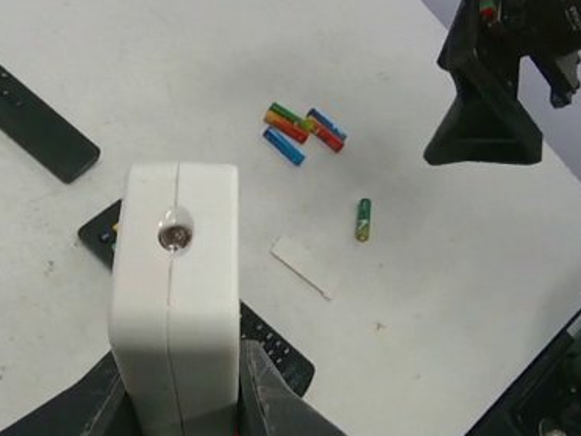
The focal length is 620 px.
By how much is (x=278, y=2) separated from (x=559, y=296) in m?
0.42

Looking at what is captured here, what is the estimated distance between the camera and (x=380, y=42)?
740 mm

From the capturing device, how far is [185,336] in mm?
88

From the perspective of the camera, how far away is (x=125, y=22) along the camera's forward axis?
55.0cm

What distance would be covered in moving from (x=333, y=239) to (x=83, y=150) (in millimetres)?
218

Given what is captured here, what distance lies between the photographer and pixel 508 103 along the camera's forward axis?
370 millimetres

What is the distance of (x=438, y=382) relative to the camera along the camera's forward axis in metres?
0.50

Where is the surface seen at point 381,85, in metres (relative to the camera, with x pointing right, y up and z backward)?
(0.096, 0.141, -0.693)

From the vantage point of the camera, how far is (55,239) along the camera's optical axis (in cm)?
40.0

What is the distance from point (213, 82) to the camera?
56.4 cm

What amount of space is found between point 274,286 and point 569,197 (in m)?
0.45

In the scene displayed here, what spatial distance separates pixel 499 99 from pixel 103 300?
0.880ft

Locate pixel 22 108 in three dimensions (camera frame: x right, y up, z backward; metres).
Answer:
(-0.192, 0.079, -0.429)

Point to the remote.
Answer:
(267, 347)

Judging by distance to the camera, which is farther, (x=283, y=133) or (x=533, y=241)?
(x=533, y=241)

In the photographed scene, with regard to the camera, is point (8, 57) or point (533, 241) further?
point (533, 241)

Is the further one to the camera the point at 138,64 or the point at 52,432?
the point at 138,64

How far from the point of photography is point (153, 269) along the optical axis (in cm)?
9.1
